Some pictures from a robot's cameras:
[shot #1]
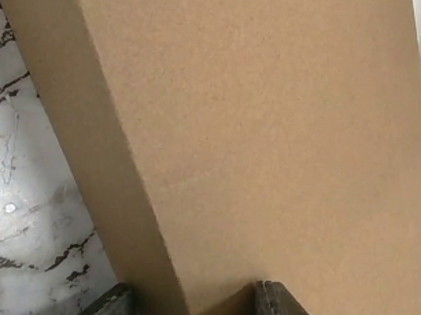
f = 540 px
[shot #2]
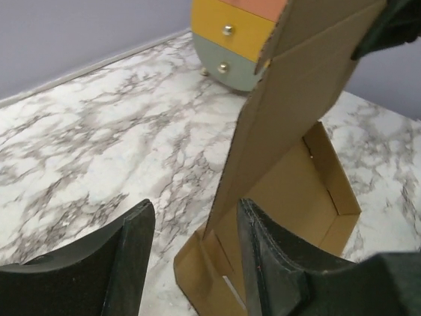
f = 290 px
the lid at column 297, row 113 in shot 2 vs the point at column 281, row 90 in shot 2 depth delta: 60 mm
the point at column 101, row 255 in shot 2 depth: 77 mm
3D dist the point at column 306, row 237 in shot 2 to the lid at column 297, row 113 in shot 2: 167 mm
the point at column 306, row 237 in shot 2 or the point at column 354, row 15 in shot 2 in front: The point at column 354, row 15 in shot 2
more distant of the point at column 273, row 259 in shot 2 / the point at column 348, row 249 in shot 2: The point at column 348, row 249 in shot 2
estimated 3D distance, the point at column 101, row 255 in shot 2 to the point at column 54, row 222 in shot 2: 363 mm
